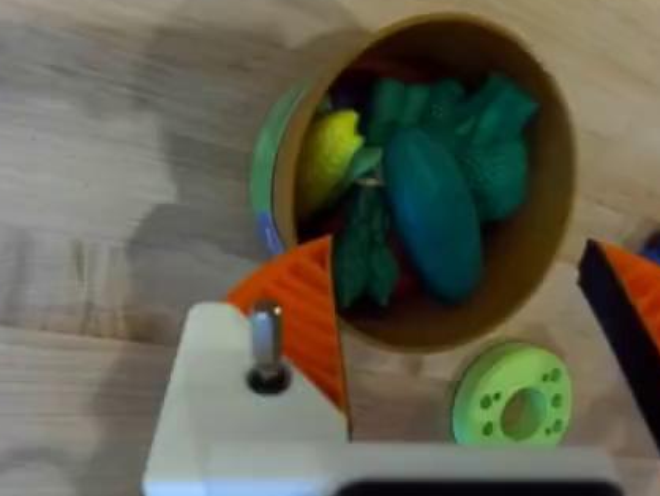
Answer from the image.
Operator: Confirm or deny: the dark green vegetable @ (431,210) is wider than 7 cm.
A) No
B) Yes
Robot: A
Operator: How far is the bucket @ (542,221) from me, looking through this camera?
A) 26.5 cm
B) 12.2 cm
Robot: A
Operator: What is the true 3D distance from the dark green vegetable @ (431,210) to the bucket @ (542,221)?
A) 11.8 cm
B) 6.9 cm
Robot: B
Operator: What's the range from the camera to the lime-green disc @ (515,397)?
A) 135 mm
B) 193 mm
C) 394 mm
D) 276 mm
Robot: C
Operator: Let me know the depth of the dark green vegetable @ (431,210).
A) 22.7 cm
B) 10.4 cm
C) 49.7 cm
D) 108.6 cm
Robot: A
